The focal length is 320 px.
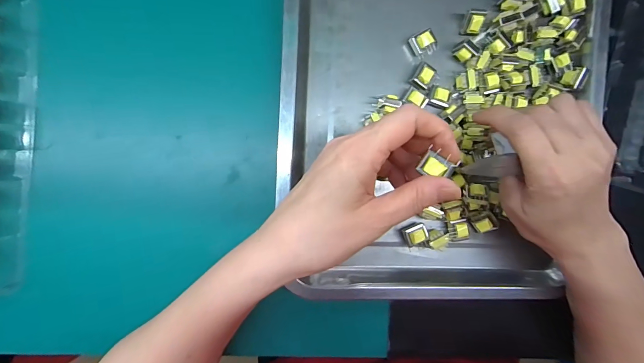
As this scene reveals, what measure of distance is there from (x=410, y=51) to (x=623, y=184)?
248 millimetres

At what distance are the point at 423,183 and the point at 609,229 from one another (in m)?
0.163

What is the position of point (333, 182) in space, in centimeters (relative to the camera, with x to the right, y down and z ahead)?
(0.7, 0.0, 17.5)

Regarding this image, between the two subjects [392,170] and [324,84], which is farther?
[324,84]

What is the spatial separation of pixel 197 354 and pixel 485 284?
0.250m

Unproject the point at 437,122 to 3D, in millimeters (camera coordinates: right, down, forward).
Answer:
(67, -35, 184)

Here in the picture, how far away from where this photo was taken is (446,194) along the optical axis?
0.183 meters

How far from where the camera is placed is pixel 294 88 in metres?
0.259

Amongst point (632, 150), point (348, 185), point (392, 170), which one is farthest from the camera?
point (632, 150)

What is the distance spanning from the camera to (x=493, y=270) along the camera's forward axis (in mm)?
295

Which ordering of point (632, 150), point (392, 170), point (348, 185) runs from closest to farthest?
point (348, 185), point (392, 170), point (632, 150)

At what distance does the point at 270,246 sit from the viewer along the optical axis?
184 millimetres

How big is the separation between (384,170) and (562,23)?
22.0 centimetres

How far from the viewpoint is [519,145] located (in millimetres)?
205

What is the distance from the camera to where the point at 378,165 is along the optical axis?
178 mm

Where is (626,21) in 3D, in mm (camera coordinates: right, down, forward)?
(289, -152, 292)

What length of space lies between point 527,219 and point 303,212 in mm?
165

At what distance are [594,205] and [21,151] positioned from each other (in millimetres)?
428

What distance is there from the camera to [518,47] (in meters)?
0.281

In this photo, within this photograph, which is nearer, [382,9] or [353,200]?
[353,200]

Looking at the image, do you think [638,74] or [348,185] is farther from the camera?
[638,74]

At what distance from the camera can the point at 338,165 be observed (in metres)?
0.177

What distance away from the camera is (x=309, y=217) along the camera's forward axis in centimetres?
17.6
